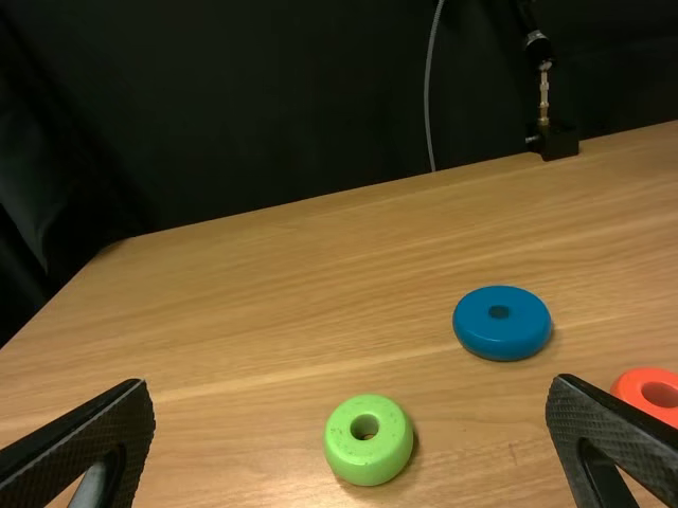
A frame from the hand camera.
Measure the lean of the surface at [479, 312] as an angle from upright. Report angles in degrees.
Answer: 88°.
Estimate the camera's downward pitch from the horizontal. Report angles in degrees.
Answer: 29°.
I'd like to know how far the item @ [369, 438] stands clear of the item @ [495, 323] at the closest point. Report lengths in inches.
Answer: 3 inches.
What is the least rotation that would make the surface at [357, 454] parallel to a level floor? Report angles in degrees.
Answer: 4°.
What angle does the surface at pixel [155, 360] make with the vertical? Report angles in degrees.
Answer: 90°.
